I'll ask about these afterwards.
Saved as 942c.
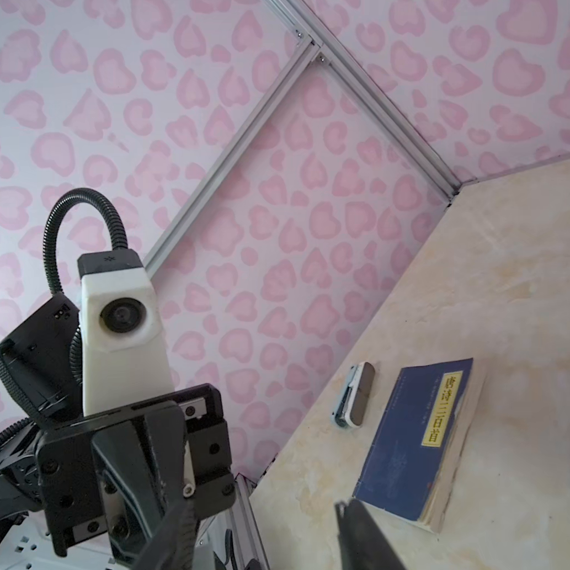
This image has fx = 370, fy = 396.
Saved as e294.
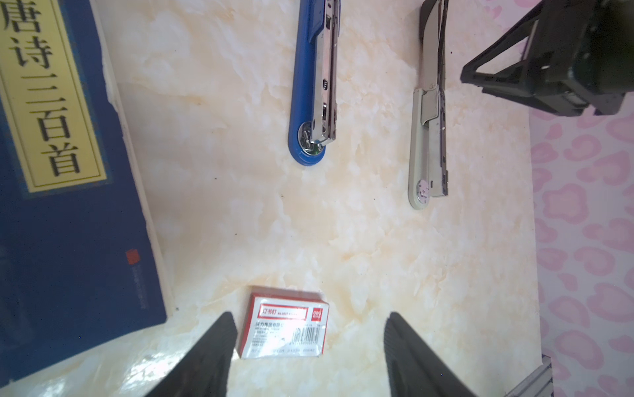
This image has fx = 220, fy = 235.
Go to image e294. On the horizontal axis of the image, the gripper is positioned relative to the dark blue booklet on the right.
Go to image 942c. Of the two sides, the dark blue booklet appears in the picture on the right.
